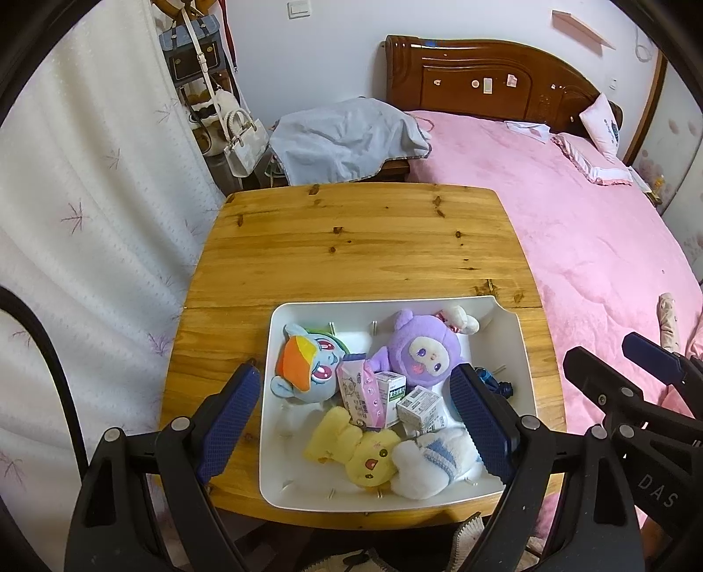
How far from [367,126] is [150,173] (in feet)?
2.311

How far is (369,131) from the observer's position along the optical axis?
81.1 cm

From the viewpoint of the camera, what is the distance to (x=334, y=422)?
280 millimetres

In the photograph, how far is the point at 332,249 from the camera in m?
0.476

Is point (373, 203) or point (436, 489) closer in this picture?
point (436, 489)

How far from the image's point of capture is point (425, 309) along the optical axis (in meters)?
0.330

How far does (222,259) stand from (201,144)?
0.610m

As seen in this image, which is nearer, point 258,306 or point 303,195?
point 258,306

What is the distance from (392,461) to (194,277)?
464 mm

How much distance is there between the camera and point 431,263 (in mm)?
450

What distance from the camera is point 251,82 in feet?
2.784

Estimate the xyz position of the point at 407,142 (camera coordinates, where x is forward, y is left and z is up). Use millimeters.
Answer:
(826, -192, 532)

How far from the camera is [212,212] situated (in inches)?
27.57

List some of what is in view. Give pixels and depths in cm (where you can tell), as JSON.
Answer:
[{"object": "wooden headboard", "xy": [492, 75]}, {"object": "white curtain", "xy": [88, 198]}, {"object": "grey cloth", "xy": [347, 137], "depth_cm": 82.4}, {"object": "blue pony plush", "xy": [308, 365], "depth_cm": 28.8}, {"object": "purple plush", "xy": [424, 352], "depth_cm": 30.1}, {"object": "yellow plush", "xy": [356, 449], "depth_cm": 26.5}]

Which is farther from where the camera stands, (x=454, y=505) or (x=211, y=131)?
(x=211, y=131)

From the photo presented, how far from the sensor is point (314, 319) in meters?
0.354

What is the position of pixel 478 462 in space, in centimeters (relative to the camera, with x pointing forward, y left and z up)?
(28.1, -16.8, -22.5)

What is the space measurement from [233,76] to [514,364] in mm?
1076
